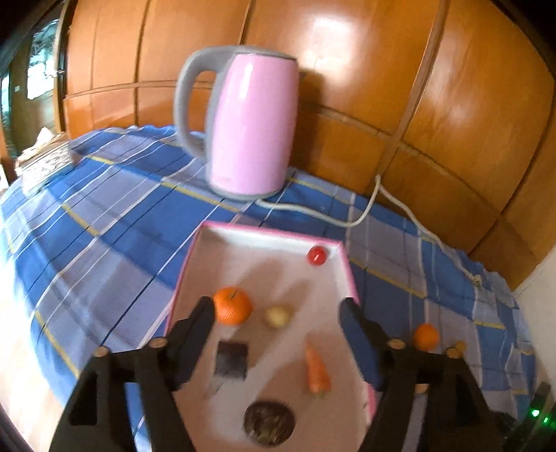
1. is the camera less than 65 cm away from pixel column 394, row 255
yes
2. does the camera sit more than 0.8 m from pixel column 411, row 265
no
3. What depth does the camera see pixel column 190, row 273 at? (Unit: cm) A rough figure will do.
~22 cm
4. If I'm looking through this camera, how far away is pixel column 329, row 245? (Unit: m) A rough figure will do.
~0.28 m
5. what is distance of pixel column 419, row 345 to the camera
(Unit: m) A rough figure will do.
~0.21 m
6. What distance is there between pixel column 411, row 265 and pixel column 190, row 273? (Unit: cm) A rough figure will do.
~37 cm
